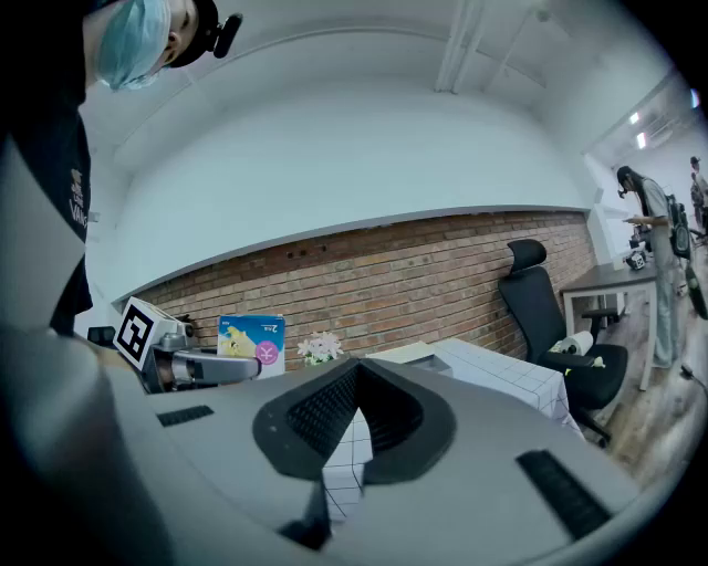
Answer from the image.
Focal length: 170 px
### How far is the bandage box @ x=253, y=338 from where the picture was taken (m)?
Around 0.185 m

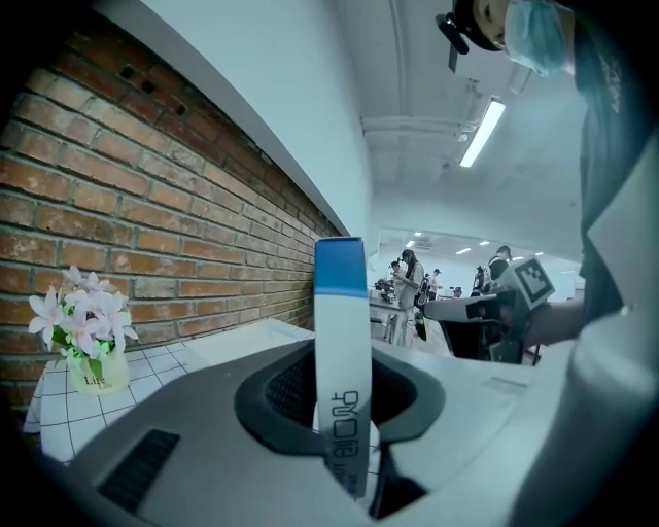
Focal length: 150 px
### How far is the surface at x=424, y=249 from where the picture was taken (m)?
Around 4.413 m

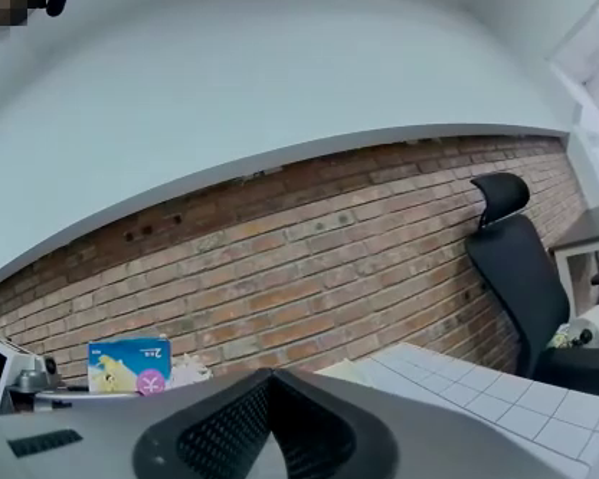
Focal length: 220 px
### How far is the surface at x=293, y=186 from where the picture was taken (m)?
Around 0.759 m

